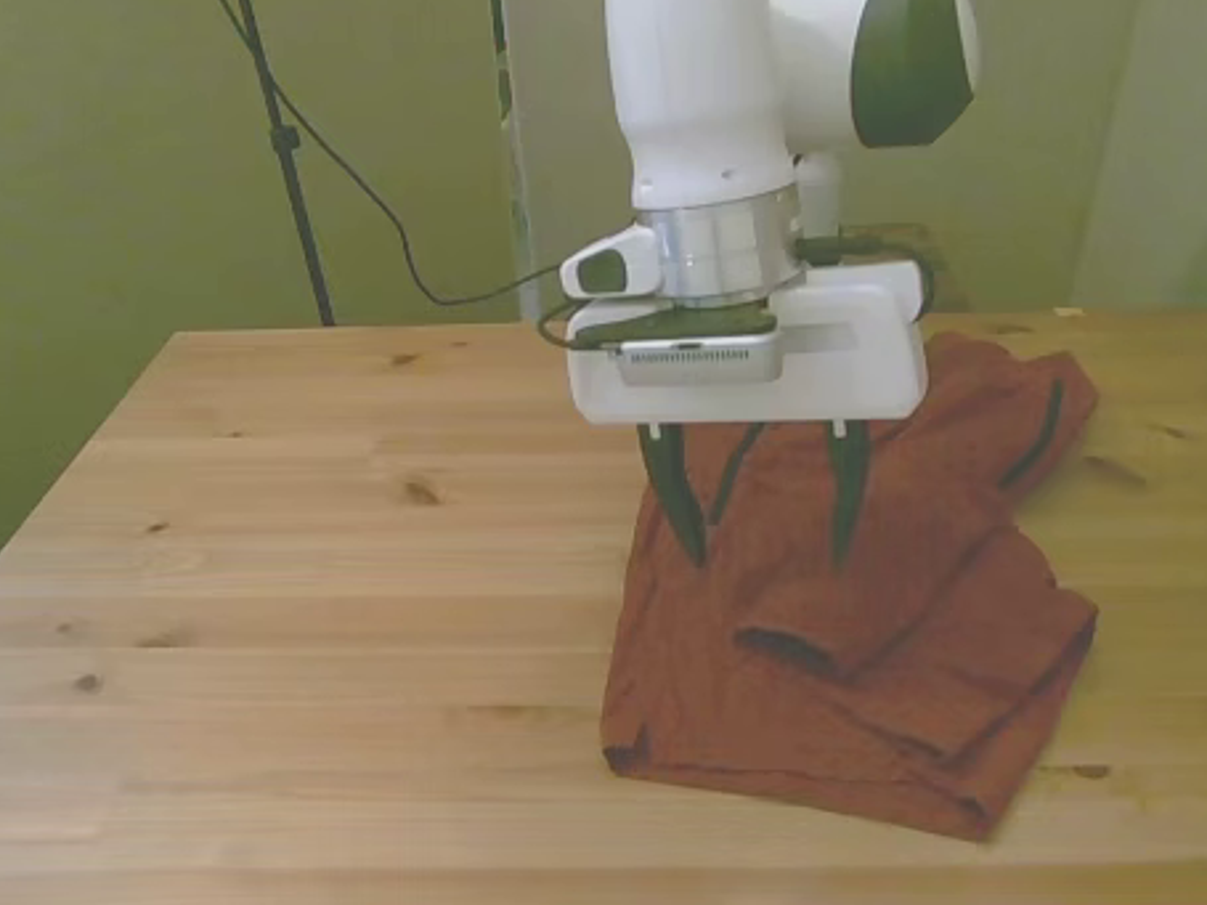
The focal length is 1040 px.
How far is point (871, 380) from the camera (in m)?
0.540
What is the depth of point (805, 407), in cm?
56.1
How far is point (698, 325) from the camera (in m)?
0.570
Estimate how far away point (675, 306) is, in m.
0.566
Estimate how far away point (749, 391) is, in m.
0.569
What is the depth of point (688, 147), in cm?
51.0
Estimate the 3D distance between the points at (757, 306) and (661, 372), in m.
0.072
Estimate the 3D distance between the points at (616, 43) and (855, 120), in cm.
13.9
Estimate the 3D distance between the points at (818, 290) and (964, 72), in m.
0.138
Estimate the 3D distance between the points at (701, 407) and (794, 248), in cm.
10.5
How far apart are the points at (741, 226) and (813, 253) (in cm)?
4.7
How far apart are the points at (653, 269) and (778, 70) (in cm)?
11.6
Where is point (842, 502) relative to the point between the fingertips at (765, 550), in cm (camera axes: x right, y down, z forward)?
3.7, -3.3, -4.4
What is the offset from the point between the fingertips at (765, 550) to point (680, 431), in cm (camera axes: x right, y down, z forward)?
-5.1, -7.2, -1.2
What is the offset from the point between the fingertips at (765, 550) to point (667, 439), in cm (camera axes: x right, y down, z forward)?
-5.9, -6.7, -1.5
